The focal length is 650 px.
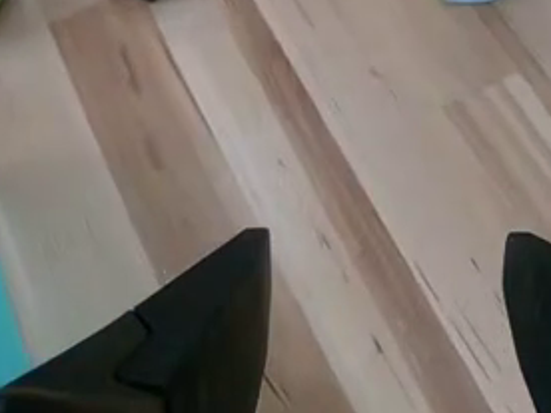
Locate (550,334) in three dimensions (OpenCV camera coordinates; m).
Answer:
(0.037, 0.017, 0.086)

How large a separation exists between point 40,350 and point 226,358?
190 mm

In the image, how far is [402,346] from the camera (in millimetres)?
242

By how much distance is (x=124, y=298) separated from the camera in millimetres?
254

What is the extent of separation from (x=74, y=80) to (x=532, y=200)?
20.0cm

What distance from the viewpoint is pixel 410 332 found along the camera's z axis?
244 mm

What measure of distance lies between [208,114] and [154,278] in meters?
0.072

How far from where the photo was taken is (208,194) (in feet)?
0.869

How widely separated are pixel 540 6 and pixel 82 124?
21.1cm

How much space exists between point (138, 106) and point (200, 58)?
3.4 cm

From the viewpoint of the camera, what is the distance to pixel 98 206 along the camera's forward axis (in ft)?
0.872

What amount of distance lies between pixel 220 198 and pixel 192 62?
6.5 cm

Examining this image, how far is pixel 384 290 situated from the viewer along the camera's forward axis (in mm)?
249

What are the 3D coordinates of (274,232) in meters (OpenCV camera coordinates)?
(0.000, 0.010, 0.259)

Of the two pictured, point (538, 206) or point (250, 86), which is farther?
point (250, 86)

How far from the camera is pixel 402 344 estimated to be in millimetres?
243

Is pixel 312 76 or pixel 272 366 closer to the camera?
pixel 272 366

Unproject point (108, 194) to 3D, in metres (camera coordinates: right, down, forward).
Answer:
(-0.066, -0.005, 0.267)

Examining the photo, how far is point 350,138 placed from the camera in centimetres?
26.9

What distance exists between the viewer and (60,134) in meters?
0.276

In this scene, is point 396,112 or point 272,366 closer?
point 272,366
